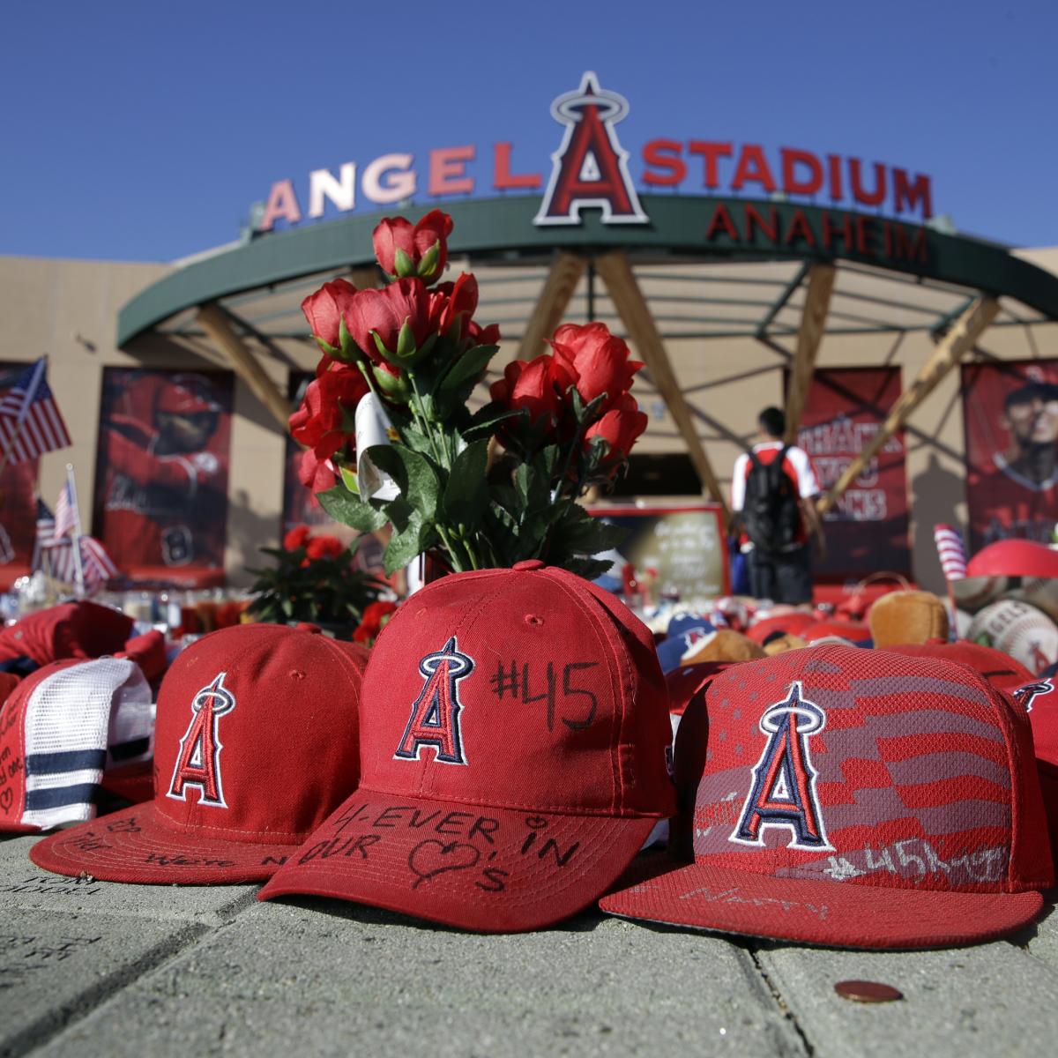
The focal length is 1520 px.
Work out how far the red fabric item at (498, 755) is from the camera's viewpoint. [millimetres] 740 mm.
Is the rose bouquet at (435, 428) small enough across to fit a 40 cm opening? Yes.
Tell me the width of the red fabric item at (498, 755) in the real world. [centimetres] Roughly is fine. 19 cm.
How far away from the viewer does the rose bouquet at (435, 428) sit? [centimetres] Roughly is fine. 85 cm.
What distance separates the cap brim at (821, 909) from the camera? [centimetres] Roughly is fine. 71 cm.
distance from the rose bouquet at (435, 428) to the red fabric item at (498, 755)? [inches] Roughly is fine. 8 in.
